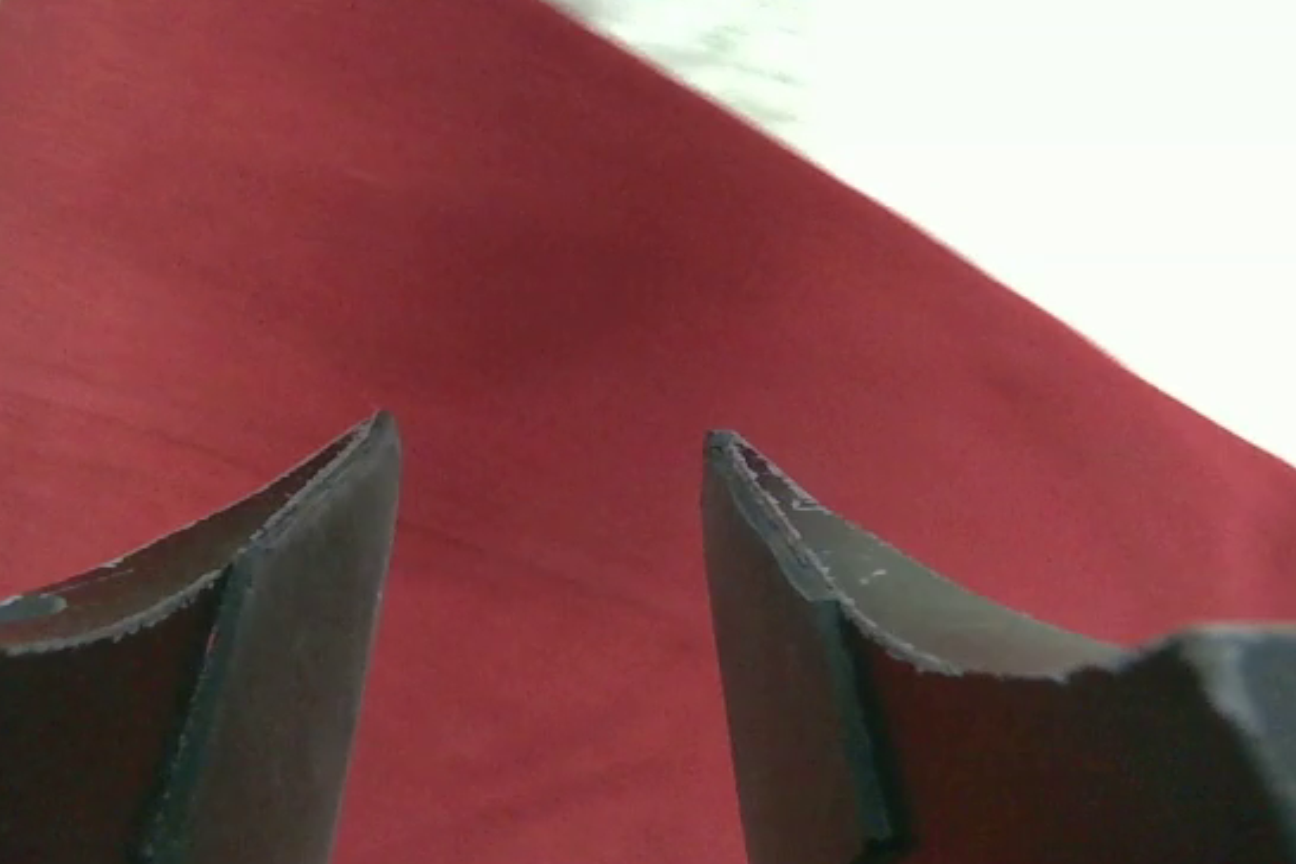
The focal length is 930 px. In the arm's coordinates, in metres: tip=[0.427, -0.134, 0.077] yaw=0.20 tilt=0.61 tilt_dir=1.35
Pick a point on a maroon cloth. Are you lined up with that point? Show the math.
Maroon cloth: at (274, 174)
Where the gripper would land if lowered straight down: (489, 338)
Gap right in the image ≈ -0.041 m
Gap up in the image ≈ 0.037 m
Image right, in the arm's axes = (cos(yaw), sin(yaw)) = (cos(0.20), sin(0.20)) = (0.980, 0.199)
Image up, in the arm's axes = (-sin(yaw), cos(yaw)) = (-0.199, 0.980)
Move = gap right × image right + gap up × image up = -0.041 × (0.980, 0.199) + 0.037 × (-0.199, 0.980) = (-0.048, 0.028) m
Goal = tip + move = (0.427, -0.134) + (-0.048, 0.028) = (0.379, -0.106) m
Distance to move = √((-0.048)² + 0.028²) = 0.056 m
Lined up (within 0.02 m)? 0.056 ≥ 0.02, so no
